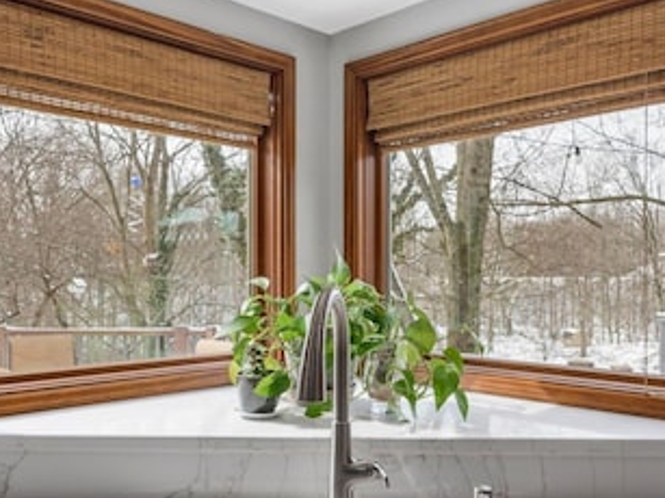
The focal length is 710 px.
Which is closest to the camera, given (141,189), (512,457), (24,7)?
(512,457)

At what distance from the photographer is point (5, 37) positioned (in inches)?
63.0

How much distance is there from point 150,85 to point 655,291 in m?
1.34

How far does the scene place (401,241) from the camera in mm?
2164

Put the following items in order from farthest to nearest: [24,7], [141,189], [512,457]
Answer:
[141,189] > [24,7] > [512,457]

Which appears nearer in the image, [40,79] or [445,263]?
[40,79]

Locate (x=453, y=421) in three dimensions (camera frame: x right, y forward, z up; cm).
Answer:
(27, 156, -38)

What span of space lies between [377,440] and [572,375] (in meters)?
0.60

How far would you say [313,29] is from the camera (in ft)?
7.22

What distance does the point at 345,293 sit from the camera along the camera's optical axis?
1.56 meters

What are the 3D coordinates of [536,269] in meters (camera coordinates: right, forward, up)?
(0.53, 1.86, -0.06)

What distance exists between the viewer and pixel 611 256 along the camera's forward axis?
171cm

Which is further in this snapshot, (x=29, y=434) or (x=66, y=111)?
(x=66, y=111)

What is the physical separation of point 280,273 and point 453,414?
73 cm

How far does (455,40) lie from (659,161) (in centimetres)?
62

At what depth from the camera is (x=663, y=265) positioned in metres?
1.61

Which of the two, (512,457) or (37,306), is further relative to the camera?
(37,306)

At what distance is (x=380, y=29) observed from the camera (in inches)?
83.2

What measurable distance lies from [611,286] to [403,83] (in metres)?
0.82

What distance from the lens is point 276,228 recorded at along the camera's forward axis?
84.3 inches

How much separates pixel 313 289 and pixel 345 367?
426mm

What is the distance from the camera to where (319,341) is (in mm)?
1211

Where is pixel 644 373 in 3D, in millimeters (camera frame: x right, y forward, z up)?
(720, 1622, -289)
